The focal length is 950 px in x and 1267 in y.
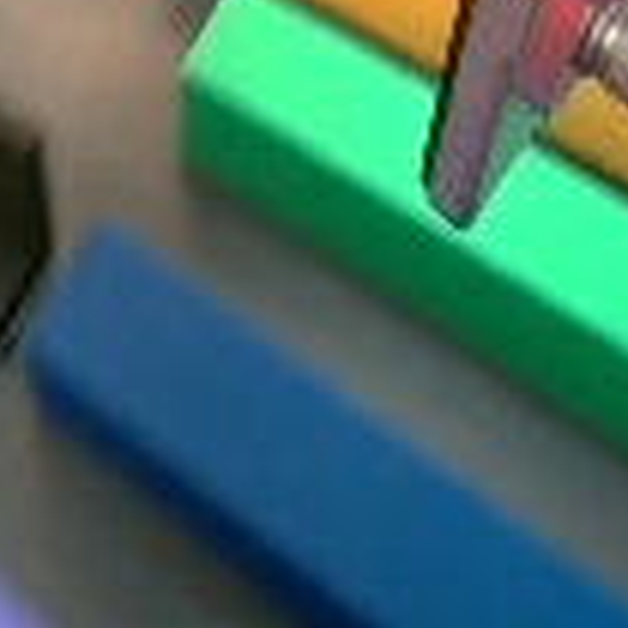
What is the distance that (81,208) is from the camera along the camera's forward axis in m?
0.314

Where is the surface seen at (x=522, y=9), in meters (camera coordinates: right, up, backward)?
(0.026, 0.028, -0.117)

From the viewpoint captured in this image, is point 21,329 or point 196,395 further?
point 21,329

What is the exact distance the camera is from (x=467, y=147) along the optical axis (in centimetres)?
13.7

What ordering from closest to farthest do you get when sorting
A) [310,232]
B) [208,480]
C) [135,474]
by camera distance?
[208,480] < [135,474] < [310,232]

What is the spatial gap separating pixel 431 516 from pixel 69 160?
6.07 inches

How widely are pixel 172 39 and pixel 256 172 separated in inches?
2.51

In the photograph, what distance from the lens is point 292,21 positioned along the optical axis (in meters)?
0.310

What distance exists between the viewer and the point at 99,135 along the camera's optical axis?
12.83 inches

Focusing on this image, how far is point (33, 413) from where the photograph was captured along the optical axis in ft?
0.941

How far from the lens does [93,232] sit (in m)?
0.270

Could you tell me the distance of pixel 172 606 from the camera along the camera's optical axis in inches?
10.74

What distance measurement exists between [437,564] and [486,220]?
8.2 cm

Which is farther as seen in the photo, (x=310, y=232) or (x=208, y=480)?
(x=310, y=232)

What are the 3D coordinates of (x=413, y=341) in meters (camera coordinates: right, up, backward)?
(0.031, -0.006, -0.314)

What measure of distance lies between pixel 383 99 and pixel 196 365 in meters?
0.093

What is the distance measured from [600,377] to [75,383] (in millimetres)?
154

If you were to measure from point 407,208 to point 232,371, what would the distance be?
6.8 centimetres

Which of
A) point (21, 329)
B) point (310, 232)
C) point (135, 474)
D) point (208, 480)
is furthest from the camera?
point (310, 232)

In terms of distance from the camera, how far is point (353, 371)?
0.307 m

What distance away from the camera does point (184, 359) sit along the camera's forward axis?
260 millimetres

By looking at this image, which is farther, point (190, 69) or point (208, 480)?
point (190, 69)

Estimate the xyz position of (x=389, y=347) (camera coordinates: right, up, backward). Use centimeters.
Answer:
(2.4, -0.7, -31.2)
